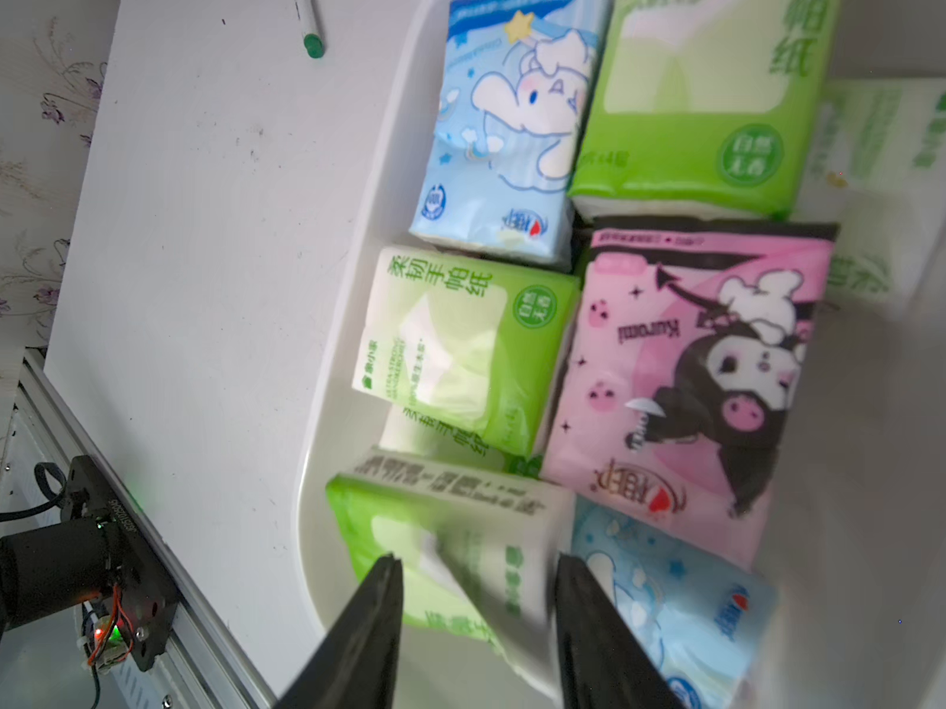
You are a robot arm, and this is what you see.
Input: What's the sideways correction so the jaws line up with the blurred green-and-white packet seen at <453, 533>?
Output: 4 mm left
Input: I'd like the distance from the camera to the blurred green-and-white packet seen at <453, 533>.
Output: 93 mm
Input: What vertical jog, in the gripper's own frame, puts the fingertips in line with the blurred green-and-white packet seen at <453, 533>?
Output: 11 mm up
